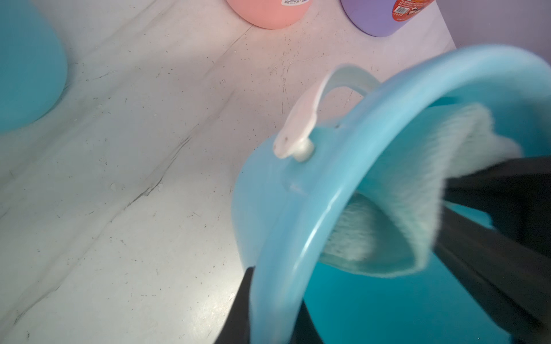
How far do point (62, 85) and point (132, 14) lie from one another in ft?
0.465

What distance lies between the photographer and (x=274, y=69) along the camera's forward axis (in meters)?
0.343

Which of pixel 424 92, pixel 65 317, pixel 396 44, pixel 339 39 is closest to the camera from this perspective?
pixel 424 92

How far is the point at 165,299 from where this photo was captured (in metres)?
0.252

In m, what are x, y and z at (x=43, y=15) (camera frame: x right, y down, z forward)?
(-0.316, -0.201, 0.266)

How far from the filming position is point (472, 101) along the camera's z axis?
0.069m

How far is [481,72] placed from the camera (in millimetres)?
62

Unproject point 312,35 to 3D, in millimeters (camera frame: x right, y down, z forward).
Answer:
(79, -245, 375)

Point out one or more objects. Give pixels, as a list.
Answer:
- white handle [300, 119]

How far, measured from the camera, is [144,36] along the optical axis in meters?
0.296

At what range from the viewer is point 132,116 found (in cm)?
27.5

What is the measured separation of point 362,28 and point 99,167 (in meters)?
0.517

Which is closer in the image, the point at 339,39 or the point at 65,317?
the point at 65,317

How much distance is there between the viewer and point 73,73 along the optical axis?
0.870 feet

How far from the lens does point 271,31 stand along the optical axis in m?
0.353

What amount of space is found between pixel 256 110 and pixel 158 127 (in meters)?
0.149

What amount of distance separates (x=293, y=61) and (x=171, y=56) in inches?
8.10

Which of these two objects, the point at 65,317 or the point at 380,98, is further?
the point at 65,317
